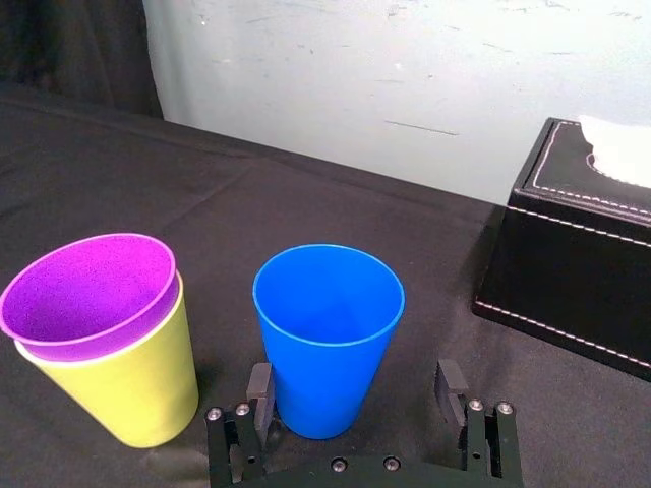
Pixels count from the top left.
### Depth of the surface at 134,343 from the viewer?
14.7cm

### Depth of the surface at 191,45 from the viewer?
80.0cm

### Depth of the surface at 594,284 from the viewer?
21.5cm

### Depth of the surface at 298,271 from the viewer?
20.0cm

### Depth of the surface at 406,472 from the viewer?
11.8cm

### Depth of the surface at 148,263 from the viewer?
18.6cm

